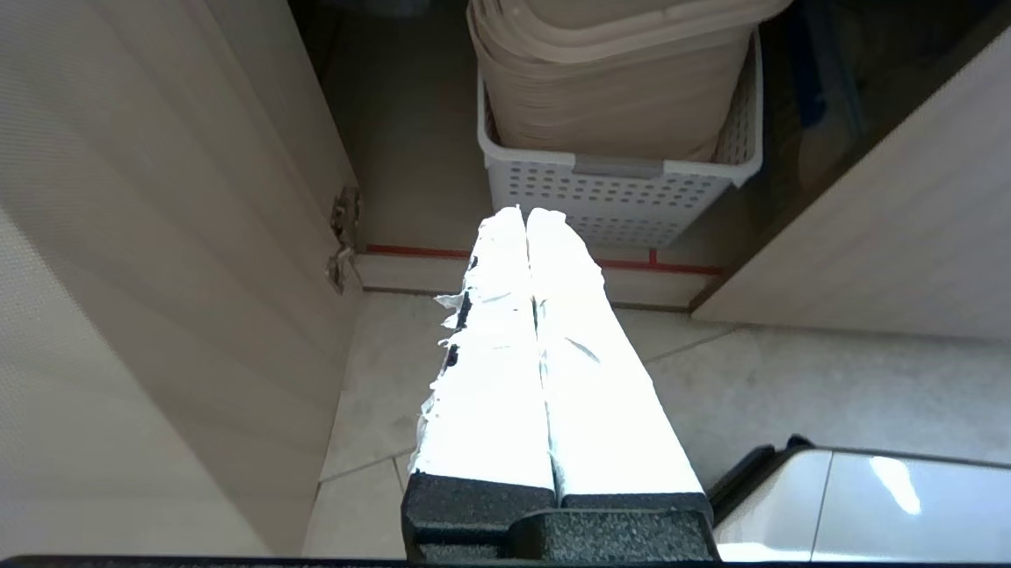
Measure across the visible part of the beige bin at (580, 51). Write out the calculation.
Actual size ≈ 21.9 cm
Edge pixels: (476, 51), (746, 51)
Size in the image = 746 - 476 = 270 px
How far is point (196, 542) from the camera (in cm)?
38.5
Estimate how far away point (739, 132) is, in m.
0.553
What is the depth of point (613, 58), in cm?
42.5
